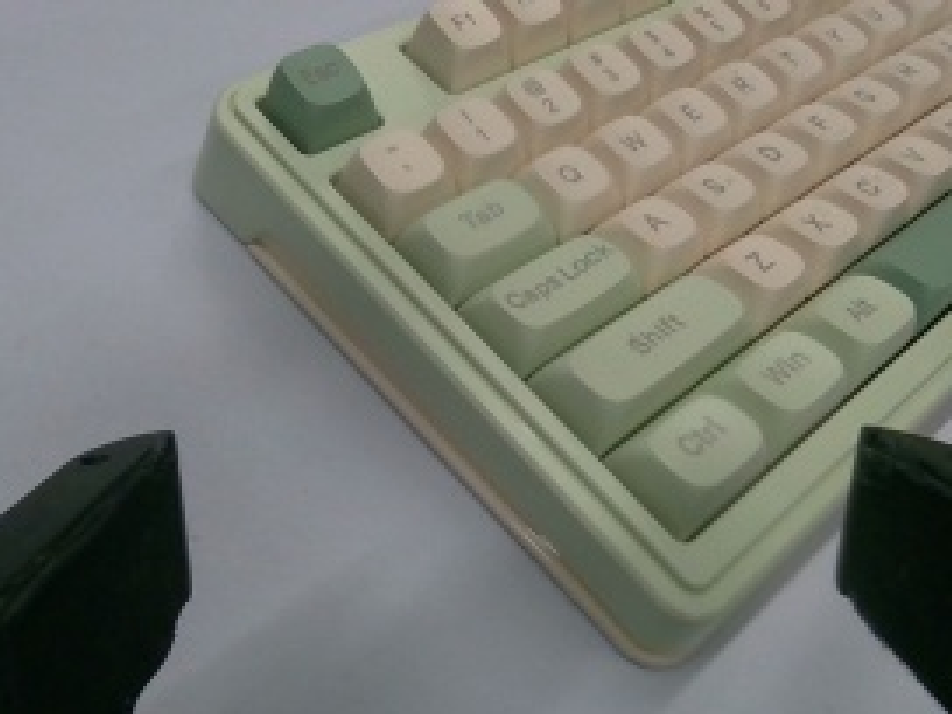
Operator: Along the viewing direction, how far away is the keyboard at (673, 236)? Answer in cm. Format: JSON
Robot: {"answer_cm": 14.4}
Operator: Along the viewing direction, how far away is the green Esc key at (316, 106)? Answer in cm. Format: JSON
Robot: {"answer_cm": 14.8}
Operator: How wide must the gripper open to fit around the green Esc key at (316, 106)? Answer in cm. Format: JSON
Robot: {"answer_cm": 2.0}
